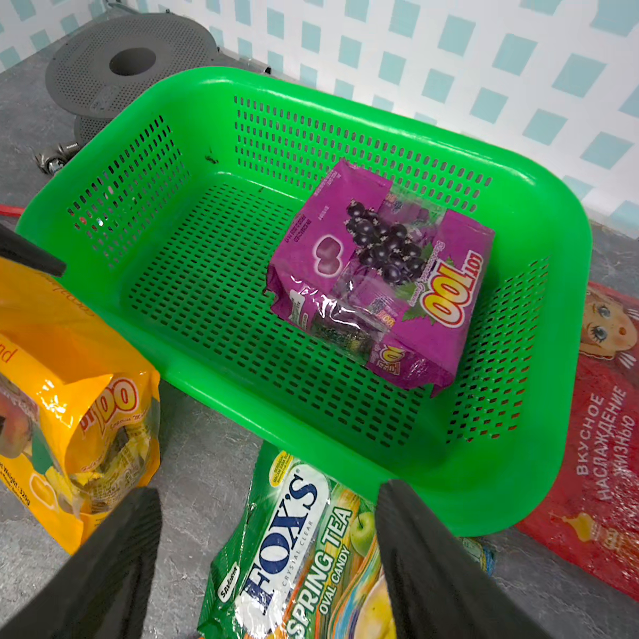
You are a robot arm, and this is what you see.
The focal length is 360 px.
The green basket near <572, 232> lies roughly 0.28m from the fingertips.
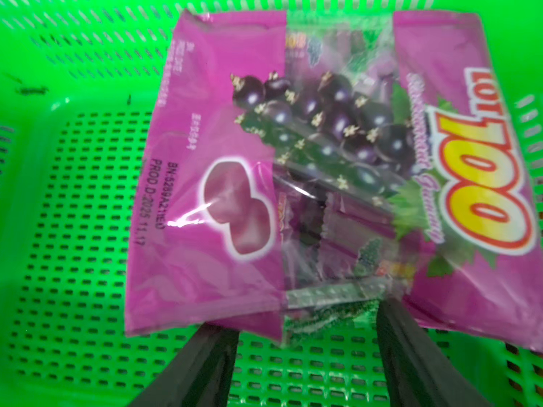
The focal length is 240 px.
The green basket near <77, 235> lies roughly 0.18m from the fingertips.
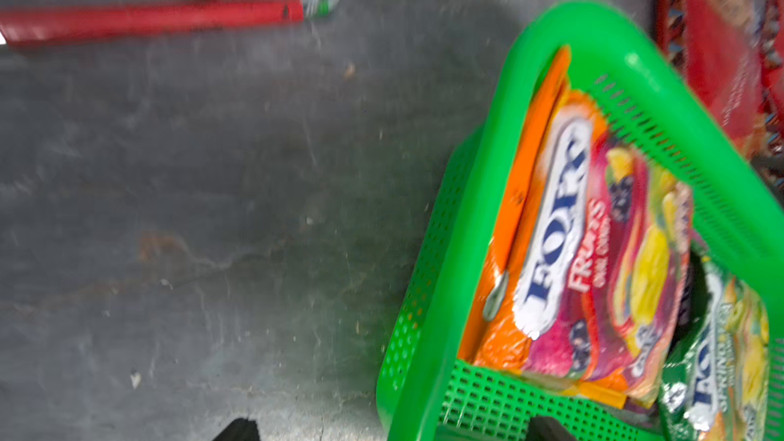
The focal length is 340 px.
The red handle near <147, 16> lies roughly 0.20m from the fingertips.
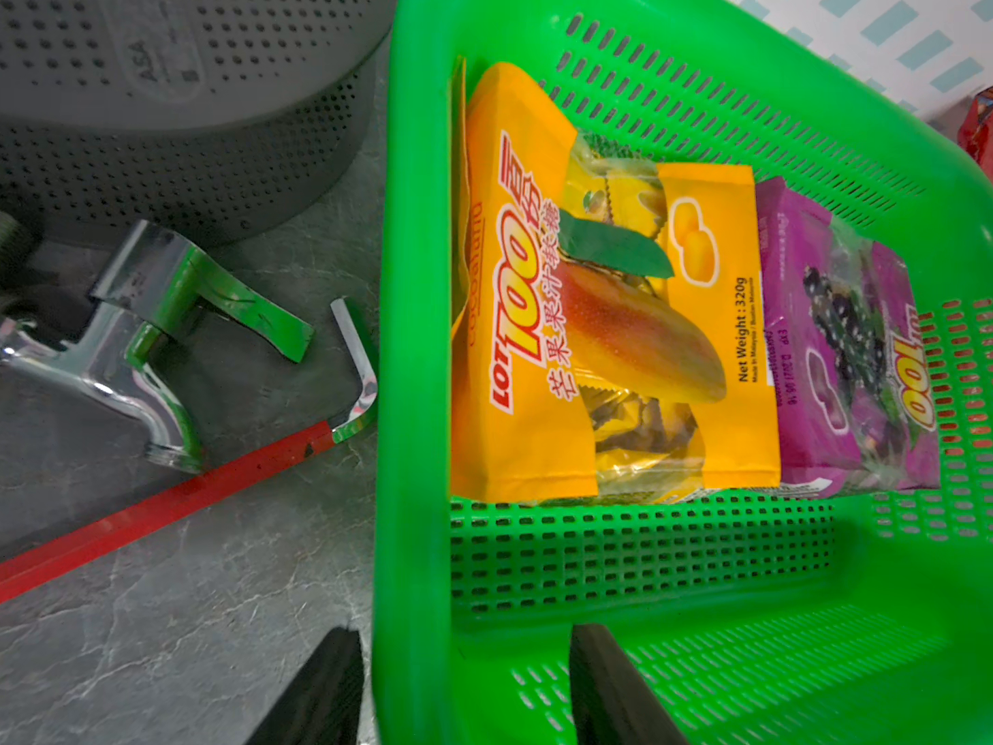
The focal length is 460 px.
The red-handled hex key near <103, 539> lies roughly 0.12m from the fingertips.
